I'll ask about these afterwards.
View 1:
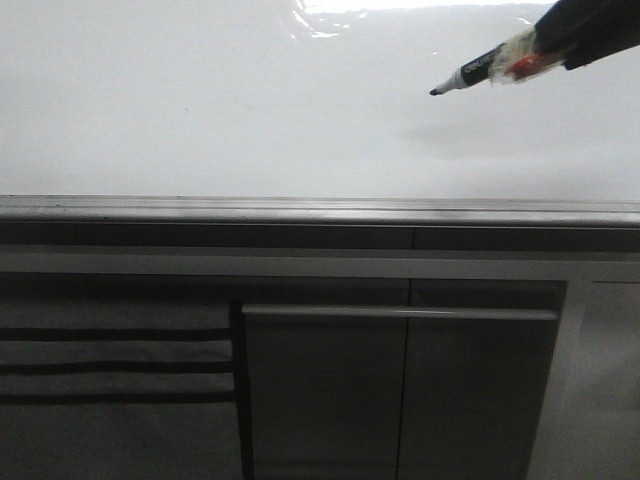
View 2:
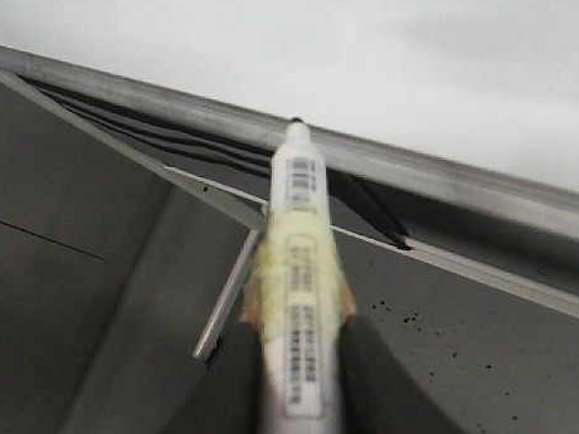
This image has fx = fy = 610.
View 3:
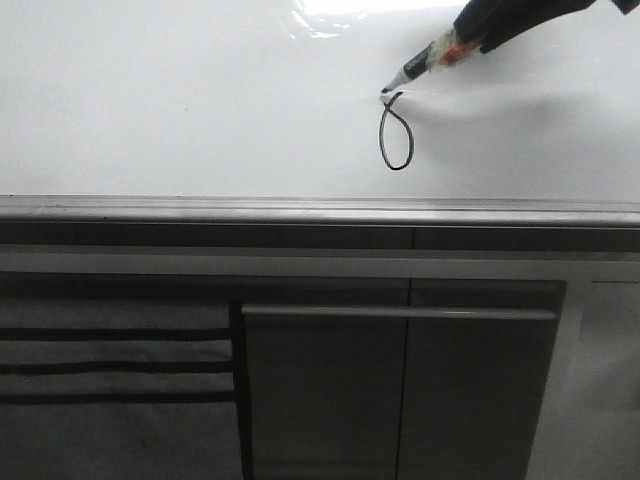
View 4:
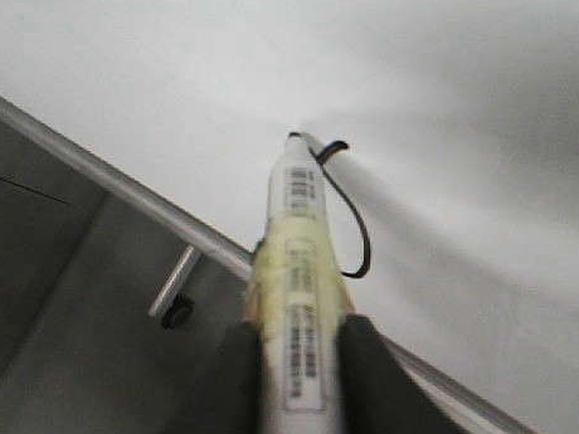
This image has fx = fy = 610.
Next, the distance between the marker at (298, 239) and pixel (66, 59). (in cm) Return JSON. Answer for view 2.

{"result_cm": 33}

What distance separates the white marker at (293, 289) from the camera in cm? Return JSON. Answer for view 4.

{"result_cm": 11}

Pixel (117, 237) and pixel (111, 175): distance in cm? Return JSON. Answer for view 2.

{"result_cm": 15}

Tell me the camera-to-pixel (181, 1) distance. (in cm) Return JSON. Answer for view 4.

{"result_cm": 19}

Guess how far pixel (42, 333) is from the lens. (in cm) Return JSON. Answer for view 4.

{"result_cm": 140}

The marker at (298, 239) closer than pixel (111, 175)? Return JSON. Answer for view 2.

{"result": true}

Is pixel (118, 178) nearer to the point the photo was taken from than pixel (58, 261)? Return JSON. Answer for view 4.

{"result": true}

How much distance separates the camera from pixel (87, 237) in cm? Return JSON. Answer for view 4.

{"result_cm": 142}

